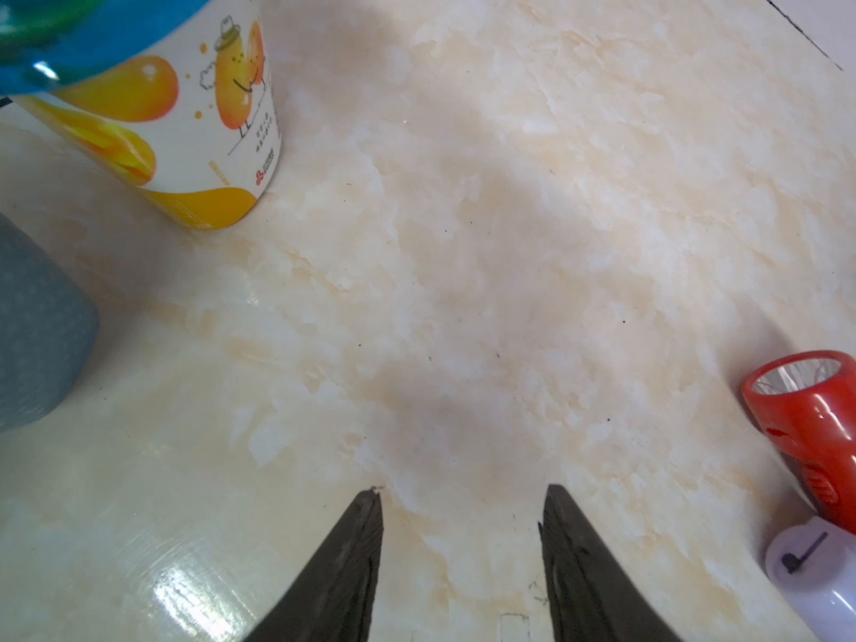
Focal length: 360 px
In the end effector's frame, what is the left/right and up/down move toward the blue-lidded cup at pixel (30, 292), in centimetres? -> 11.4 centimetres left and 4.8 centimetres up.
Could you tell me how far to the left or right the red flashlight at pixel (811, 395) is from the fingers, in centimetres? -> 15.5 centimetres right.
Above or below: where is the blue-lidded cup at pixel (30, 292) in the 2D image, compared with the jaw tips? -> Above.
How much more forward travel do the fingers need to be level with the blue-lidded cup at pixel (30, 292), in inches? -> 1.0 inches.
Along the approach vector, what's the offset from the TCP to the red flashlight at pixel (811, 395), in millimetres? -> 62 millimetres.
